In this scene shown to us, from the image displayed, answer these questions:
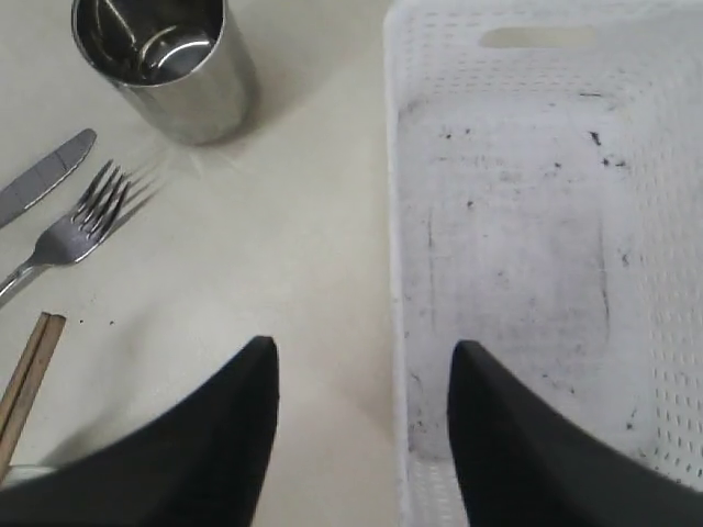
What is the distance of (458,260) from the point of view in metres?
0.293

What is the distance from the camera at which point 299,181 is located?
30.0 centimetres

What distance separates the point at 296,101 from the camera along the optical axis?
0.306 m

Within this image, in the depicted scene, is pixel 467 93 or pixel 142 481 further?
pixel 467 93

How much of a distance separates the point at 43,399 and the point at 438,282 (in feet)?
0.708

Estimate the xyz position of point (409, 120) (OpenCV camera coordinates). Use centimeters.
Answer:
(3.2, -6.8, 30.4)

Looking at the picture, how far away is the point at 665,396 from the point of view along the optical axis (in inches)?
11.02

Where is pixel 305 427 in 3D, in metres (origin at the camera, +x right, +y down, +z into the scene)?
(-0.023, 0.097, 0.282)

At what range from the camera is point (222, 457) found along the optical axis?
7.7cm

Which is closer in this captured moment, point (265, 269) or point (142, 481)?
point (142, 481)

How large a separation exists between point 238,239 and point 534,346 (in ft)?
0.550

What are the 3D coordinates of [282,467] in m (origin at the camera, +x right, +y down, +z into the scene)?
(-0.035, 0.116, 0.279)

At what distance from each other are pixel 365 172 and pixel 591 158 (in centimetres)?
12.5

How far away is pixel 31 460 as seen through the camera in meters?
0.280

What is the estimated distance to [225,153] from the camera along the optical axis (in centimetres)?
30.2

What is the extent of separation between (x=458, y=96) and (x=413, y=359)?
147mm

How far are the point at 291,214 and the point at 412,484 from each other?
0.154 meters

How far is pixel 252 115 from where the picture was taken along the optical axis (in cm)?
30.5

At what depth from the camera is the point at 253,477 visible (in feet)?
0.323

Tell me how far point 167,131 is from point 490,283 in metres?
0.187
